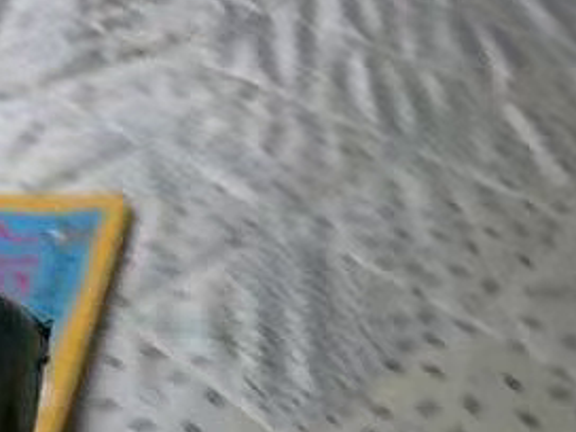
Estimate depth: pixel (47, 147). Somewhere near 18.2 in.
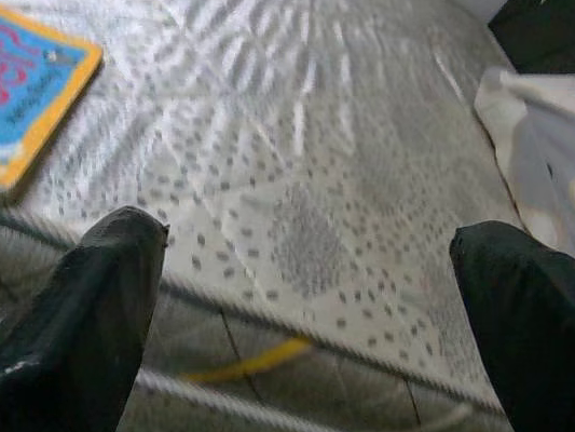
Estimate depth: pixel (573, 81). Somewhere near 28.7 in.
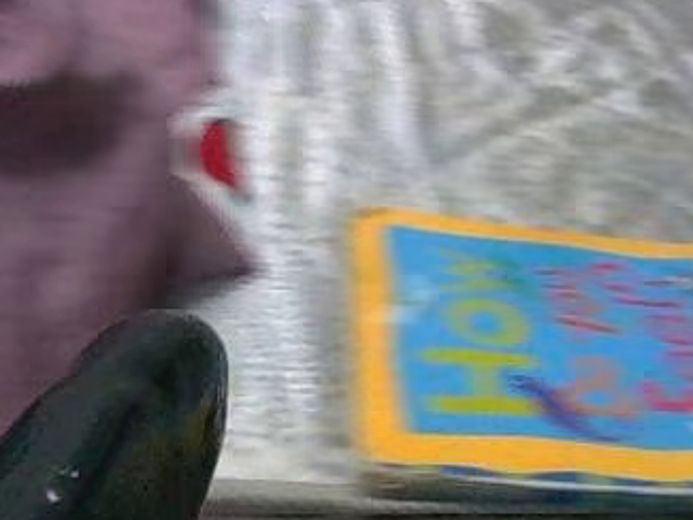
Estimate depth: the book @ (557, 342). Somewhere near 13.5 in.
